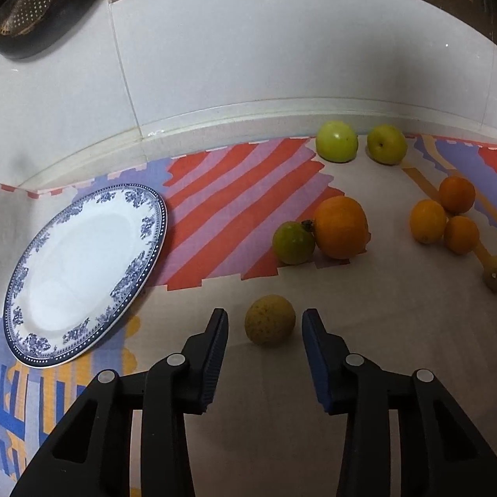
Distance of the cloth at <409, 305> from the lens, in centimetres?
13.3
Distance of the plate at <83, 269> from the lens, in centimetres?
17.1
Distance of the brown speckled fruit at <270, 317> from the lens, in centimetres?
11.5
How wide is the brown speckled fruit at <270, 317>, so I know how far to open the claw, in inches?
1.0
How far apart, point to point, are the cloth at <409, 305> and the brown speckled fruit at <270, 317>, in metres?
0.092
